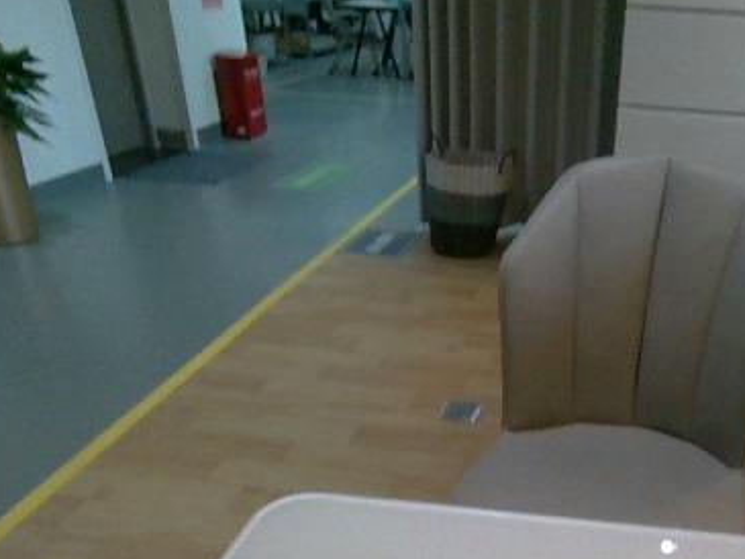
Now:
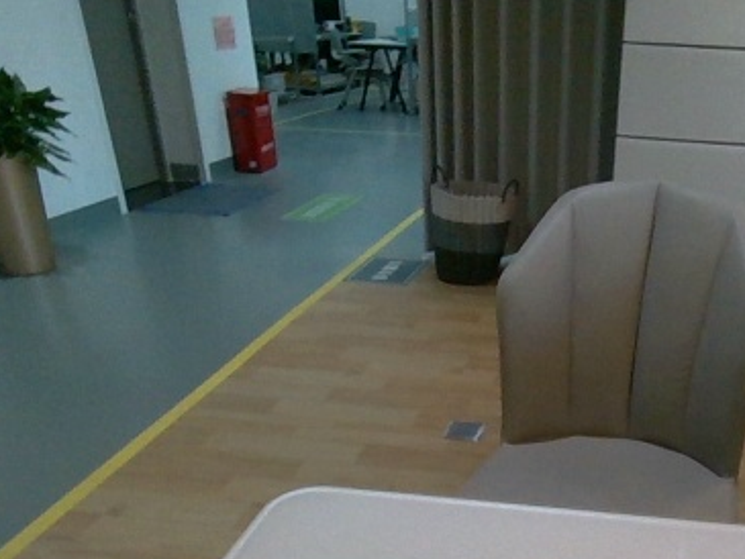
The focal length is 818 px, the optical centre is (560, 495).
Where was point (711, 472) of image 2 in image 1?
[721, 462]
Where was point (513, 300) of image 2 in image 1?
[515, 282]
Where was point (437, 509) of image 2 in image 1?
[439, 514]
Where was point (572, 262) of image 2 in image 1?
[578, 241]
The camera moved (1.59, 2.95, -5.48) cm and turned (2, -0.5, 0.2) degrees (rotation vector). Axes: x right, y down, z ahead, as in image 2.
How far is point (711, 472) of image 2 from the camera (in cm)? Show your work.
Match in image 1: (721, 462)
Lens distortion: small
Without the rotation = (721, 462) rotated by (-2, 0.5, -0.2) degrees = (728, 490)
Parallax in y = 490 - 472 = 18 px
Pixels from centre = 490 - 495 = -5 px
Depth = (focal length * move down - pixels from centre * move ahead) / parallax = (818 * 2.95 - (-5) * (-5.48)) / 18 = (2413.1 - 27.4) / 18 = 2385.7 / 18 = 132.5 cm
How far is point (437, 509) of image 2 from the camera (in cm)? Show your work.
Match in image 1: (439, 514)
Lens distortion: small
Without the rotation = (439, 514) rotated by (-2, 0.5, -0.2) degrees = (446, 543)
Parallax in y = 543 - 509 = 34 px
Pixels from centre = 543 - 495 = 48 px
Depth = (focal length * move down - pixels from centre * move ahead) / parallax = (818 * 2.95 - 48 * (-5.48)) / 34 = (2413.1 - (-263.04)) / 34 = 2676.14 / 34 = 78.7 cm
